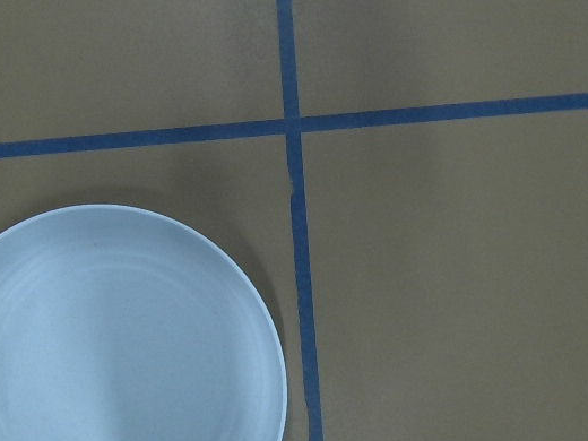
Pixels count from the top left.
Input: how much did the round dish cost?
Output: can't tell from a photo
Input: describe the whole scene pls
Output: Close view looking down at a brownish-grey surface divided by two dark blue lines that cross near the top middle. A smooth, pale blue round dish sits at the lower left, cut off by the frame. The rest of the surface is clear.
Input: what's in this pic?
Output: A round, pale blue plate, partly out of frame, on a brownish-grey surface with crossing dark blue lines.
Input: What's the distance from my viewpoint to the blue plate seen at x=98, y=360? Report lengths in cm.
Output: ~34.0cm
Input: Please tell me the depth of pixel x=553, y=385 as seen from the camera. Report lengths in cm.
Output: ~33.9cm
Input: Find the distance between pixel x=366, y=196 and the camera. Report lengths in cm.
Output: ~34.3cm
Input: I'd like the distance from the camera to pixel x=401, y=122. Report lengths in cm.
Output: ~34.4cm
